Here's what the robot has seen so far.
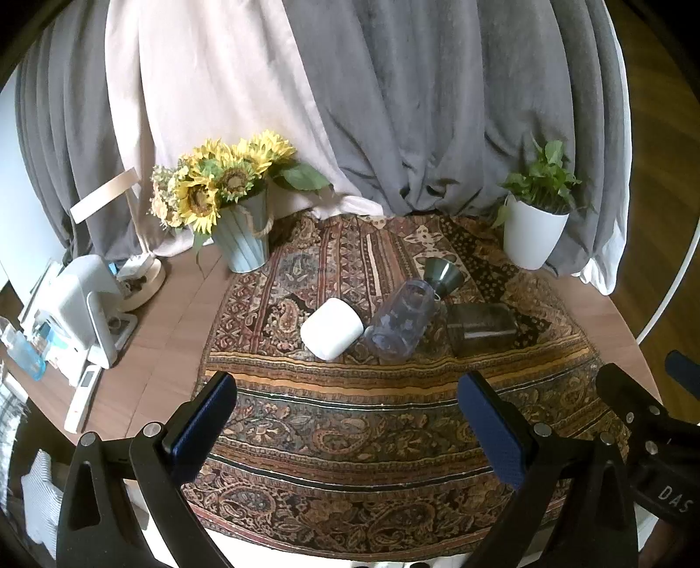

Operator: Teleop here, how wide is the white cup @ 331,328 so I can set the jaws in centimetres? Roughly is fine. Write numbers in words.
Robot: Eight centimetres.
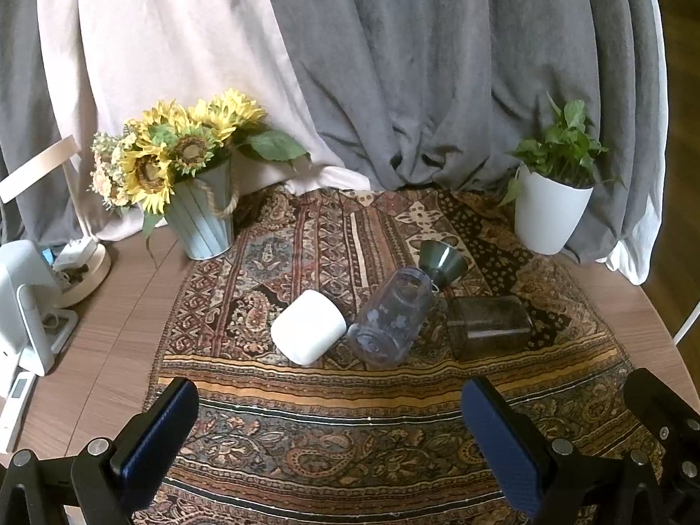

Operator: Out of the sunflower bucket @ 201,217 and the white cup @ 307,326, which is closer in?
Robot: The white cup.
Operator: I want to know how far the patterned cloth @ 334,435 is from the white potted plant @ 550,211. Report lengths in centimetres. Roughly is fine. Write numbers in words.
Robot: Forty-six centimetres.
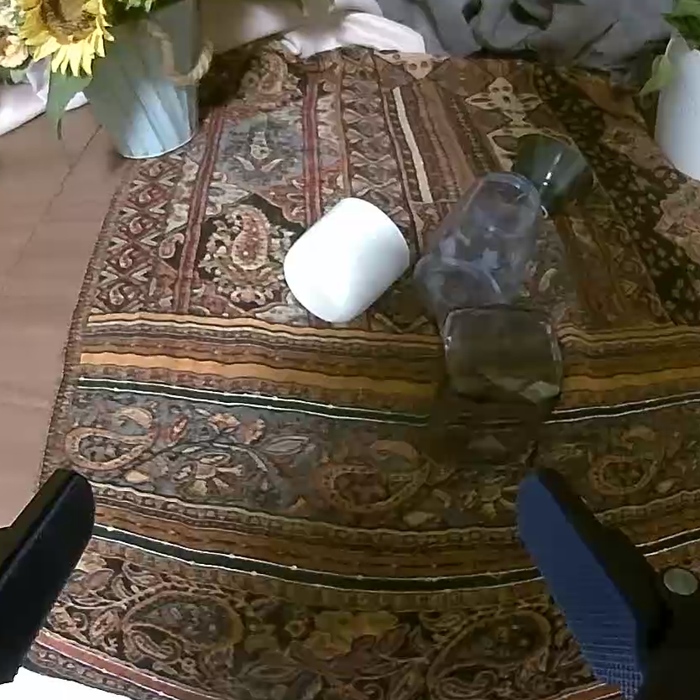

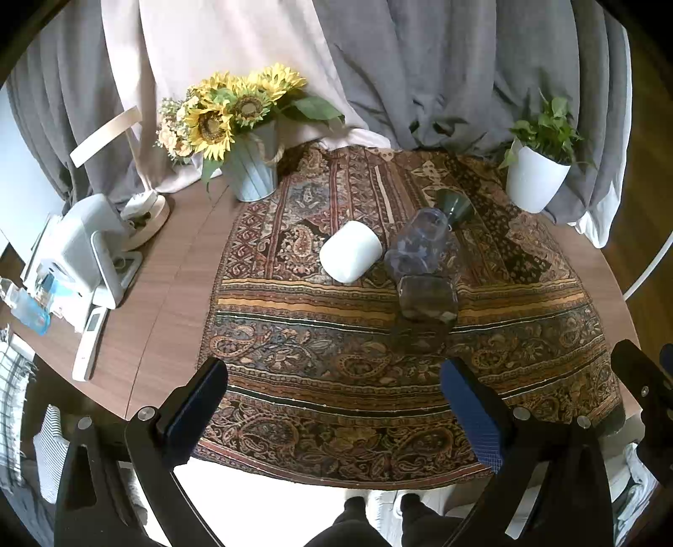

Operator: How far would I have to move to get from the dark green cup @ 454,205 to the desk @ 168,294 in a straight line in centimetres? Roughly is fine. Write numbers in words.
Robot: Fifty centimetres.
